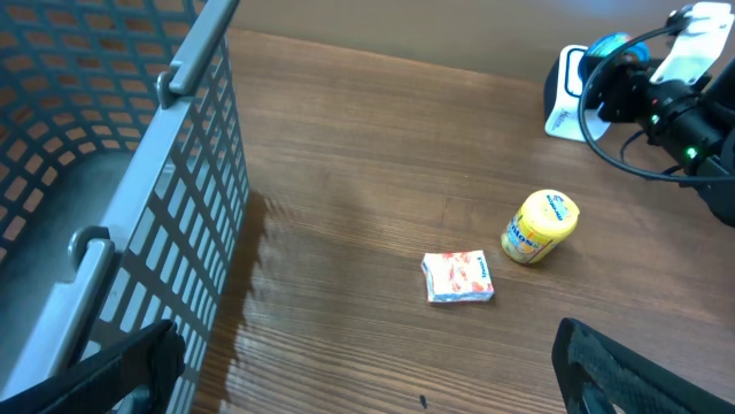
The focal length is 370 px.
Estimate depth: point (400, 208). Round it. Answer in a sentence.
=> Point (400, 208) has a depth from the camera of 50 cm.
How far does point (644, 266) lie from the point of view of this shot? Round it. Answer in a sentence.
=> The range from the camera to point (644, 266) is 47 cm.
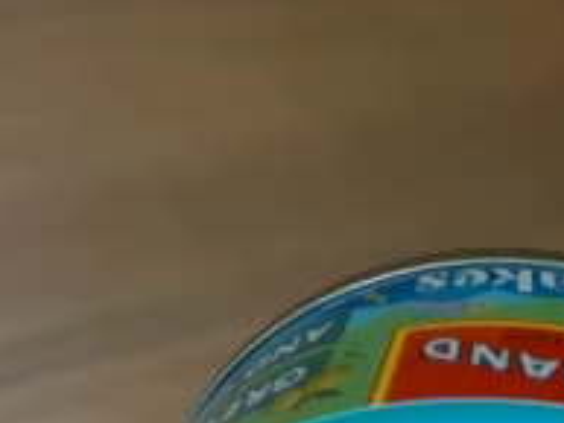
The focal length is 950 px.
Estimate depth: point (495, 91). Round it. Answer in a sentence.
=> Point (495, 91) has a depth from the camera of 32 cm.
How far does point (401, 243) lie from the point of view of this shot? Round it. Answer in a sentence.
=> The range from the camera to point (401, 243) is 32 cm.
